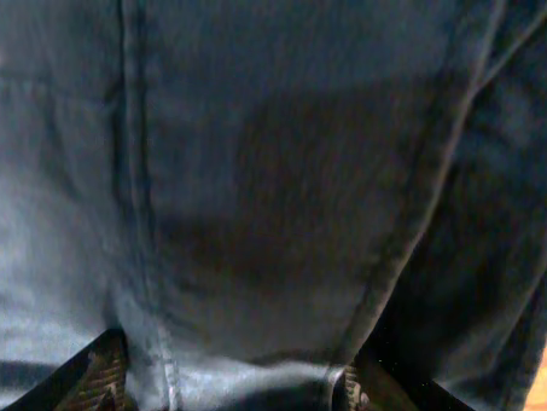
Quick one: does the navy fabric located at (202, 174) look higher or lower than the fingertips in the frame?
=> The navy fabric located at (202, 174) is higher in the frame.
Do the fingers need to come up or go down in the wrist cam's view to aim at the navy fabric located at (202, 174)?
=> It has to go up to point at the navy fabric located at (202, 174).
